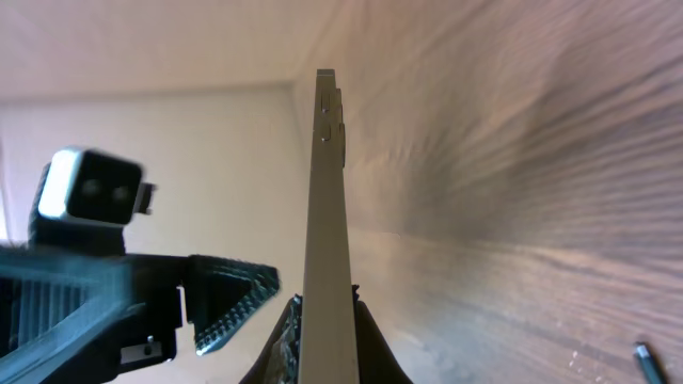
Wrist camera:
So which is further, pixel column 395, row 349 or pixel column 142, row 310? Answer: pixel column 395, row 349
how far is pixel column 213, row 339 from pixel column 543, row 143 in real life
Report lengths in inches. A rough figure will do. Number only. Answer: 11
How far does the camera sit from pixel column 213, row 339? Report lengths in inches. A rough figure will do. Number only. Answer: 9
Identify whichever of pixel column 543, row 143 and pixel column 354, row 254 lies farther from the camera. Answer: pixel column 354, row 254
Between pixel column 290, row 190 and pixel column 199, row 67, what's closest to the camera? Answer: pixel column 199, row 67
